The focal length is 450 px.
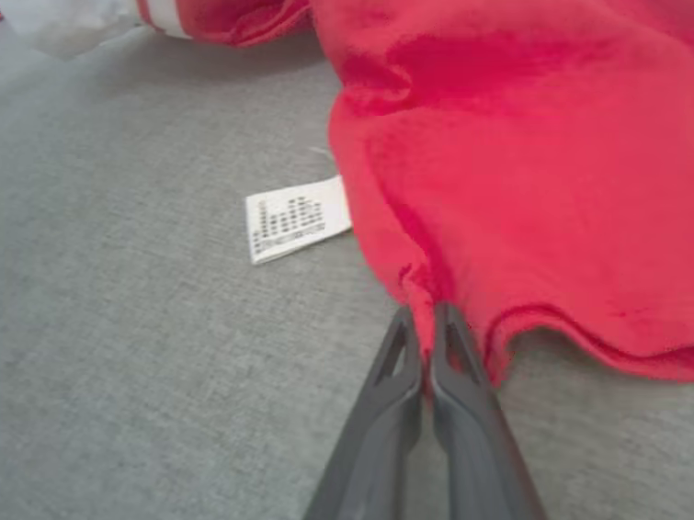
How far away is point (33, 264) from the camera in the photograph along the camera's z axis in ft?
0.507

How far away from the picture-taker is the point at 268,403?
0.353 ft

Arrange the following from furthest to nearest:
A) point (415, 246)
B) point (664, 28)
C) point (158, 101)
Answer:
point (158, 101) > point (664, 28) > point (415, 246)

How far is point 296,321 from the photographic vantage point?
0.117m

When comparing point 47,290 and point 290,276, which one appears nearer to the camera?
point 290,276

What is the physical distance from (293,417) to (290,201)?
0.064m

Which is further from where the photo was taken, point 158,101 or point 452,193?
point 158,101

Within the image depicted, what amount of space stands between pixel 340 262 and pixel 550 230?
0.055 metres

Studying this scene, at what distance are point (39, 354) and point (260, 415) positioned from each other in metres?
0.068

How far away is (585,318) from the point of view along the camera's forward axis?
88mm

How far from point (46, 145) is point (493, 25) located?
0.169m

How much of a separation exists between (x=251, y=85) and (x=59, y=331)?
0.107 meters

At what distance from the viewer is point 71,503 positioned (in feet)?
0.360

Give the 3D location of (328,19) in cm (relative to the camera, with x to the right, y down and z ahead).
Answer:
(-0.6, -7.6, 14.7)

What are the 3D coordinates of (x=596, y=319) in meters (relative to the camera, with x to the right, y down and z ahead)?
(0.052, 0.013, 0.088)

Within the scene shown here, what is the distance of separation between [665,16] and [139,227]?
17.8cm

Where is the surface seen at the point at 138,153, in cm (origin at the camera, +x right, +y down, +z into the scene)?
(-7.2, -3.7, 17.4)

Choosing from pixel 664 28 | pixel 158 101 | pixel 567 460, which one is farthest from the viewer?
pixel 158 101

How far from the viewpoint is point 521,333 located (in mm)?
98

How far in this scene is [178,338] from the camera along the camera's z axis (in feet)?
0.407

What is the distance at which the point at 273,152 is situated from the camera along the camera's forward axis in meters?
0.157

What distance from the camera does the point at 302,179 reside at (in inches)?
5.73

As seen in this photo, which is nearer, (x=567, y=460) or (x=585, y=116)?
(x=567, y=460)
